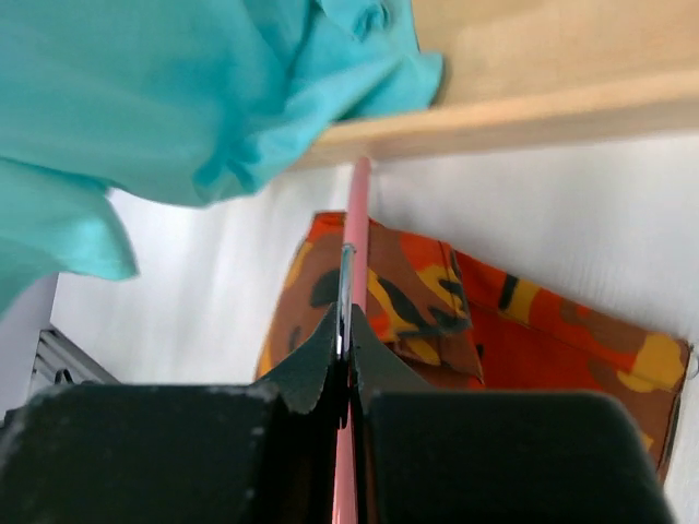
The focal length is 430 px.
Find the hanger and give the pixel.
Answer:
(357,207)

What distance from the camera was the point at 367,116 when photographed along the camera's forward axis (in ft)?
1.137

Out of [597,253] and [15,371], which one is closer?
[597,253]

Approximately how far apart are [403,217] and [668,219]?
0.175 m

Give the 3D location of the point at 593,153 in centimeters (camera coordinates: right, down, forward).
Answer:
(15.5, -6.9, 26.9)

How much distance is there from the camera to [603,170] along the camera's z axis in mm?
264

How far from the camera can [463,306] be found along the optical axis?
0.834ft

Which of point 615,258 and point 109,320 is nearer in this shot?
point 615,258

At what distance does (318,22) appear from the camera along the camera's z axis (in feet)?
1.309

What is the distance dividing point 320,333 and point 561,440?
86 millimetres

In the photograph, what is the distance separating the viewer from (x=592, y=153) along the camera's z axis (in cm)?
26.9

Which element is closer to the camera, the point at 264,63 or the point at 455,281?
the point at 455,281

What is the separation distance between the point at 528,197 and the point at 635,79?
9.3 centimetres

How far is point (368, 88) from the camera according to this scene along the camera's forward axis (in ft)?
1.103

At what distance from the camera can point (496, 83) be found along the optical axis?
308 mm

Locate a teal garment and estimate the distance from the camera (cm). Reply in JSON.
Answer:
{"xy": [164, 98], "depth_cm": 31.7}

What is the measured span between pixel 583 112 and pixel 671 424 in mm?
172

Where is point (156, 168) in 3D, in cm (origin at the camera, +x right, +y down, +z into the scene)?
(-13.0, -6.4, 28.7)

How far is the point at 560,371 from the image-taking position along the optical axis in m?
0.249
